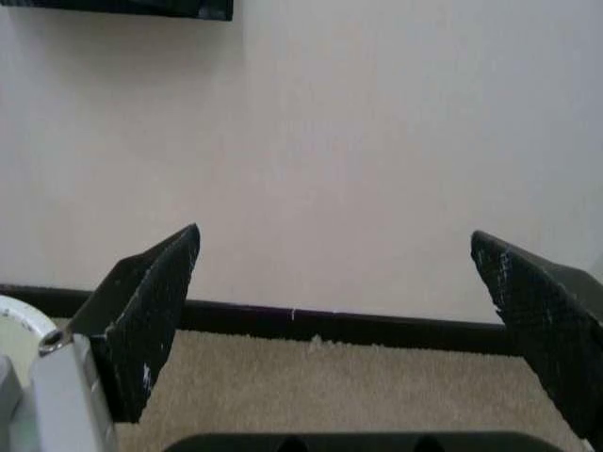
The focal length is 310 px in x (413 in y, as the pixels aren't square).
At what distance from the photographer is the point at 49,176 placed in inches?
18.62

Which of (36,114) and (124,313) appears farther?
(36,114)

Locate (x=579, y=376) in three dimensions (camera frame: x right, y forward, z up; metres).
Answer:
(0.070, 0.075, -0.027)

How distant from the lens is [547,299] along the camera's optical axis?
3.29 inches

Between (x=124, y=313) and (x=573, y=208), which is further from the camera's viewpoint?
(x=573, y=208)

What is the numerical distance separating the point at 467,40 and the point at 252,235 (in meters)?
0.357

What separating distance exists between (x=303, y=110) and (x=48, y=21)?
346mm

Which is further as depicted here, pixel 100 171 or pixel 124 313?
pixel 100 171

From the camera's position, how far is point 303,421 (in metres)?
0.448

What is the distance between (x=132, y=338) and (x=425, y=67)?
0.411 m

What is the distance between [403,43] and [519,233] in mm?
285

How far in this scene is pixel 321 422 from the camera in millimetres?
448

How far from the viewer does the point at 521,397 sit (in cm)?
48.6

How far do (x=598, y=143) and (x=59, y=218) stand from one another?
81.0 centimetres

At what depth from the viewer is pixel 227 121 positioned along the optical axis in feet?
1.411

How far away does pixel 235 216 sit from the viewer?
483 millimetres

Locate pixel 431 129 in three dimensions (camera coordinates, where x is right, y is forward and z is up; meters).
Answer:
(0.181, 0.413, 0.101)

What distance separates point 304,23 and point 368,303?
341mm

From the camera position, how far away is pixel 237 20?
1.258 ft

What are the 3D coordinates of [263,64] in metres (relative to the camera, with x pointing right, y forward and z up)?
(-0.046, 0.400, 0.162)

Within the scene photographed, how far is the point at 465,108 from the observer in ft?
1.318
